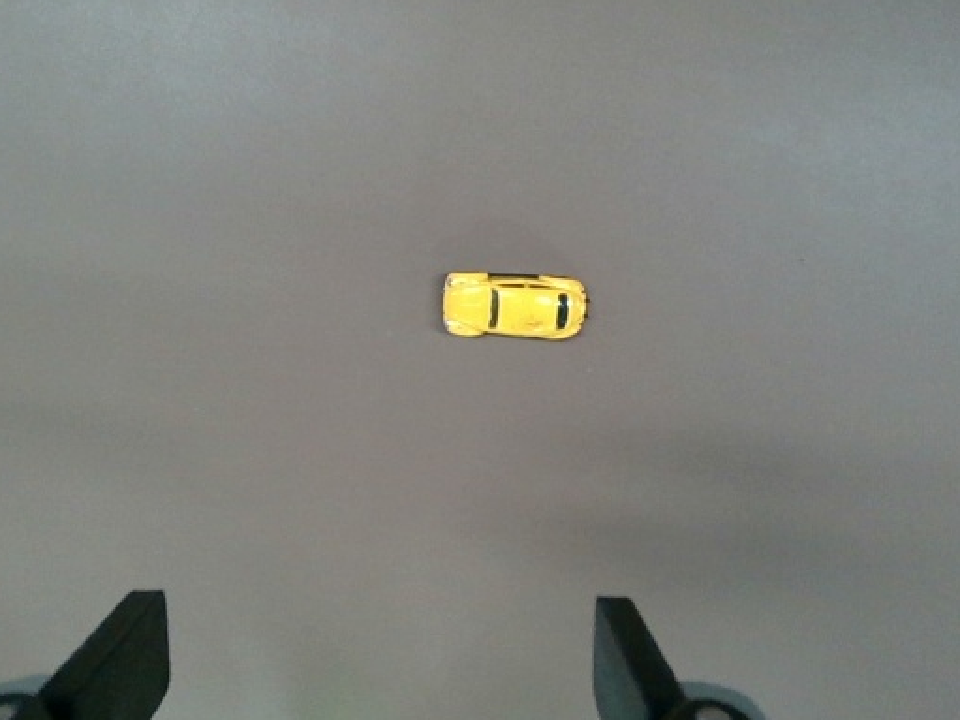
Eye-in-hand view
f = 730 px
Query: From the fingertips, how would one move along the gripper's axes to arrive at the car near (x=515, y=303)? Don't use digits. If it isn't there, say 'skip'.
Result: three inches to the right / two inches up / fourteen inches forward
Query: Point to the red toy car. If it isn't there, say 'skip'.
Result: skip
